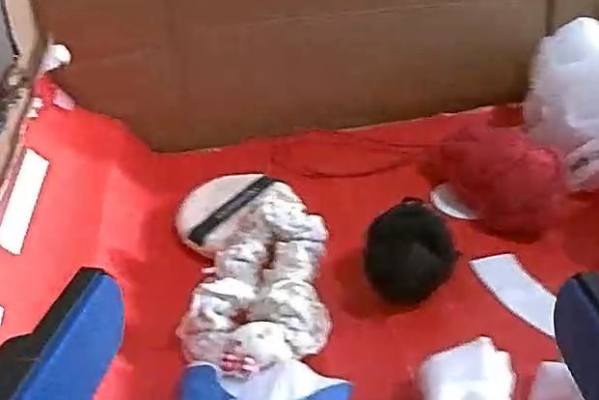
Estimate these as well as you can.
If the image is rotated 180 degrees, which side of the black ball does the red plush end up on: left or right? left
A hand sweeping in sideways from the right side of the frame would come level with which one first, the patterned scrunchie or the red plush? the red plush
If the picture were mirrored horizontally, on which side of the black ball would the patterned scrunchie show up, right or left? right
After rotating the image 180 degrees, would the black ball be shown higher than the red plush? yes
